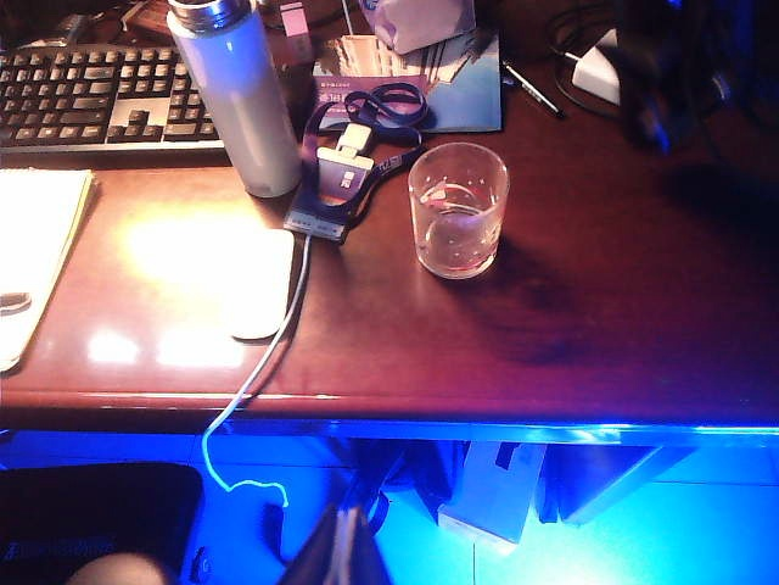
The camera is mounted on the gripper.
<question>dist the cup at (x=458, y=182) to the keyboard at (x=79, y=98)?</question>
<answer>approximately 43.4 centimeters</answer>
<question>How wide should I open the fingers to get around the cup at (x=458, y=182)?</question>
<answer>approximately 7.2 centimeters</answer>
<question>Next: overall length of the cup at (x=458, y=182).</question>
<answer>approximately 11.5 centimeters</answer>
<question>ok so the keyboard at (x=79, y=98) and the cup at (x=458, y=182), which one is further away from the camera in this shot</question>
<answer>the keyboard</answer>
